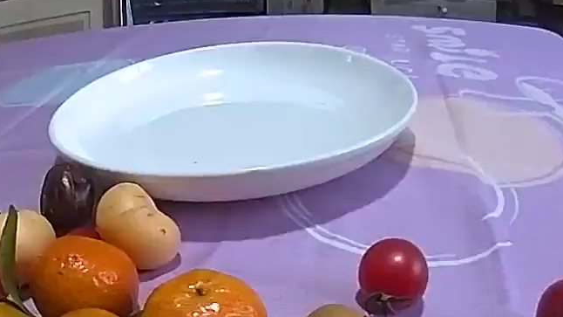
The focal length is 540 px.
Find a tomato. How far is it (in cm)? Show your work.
Pixel: (393, 272)
Endpoints: (378, 241), (406, 304)
Size in the image = sqrt((406 - 378)^2 + (304 - 241)^2) = 69 px
Physical size ≈ 2.9 cm
Distance from the camera = focal length * physical size / size in the image = 540 * 2.9 / 69 = 22.7 cm
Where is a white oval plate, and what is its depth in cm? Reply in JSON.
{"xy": [238, 119], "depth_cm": 40.0}
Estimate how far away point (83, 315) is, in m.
0.189
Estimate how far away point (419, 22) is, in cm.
68.5
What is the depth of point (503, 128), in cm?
37.0
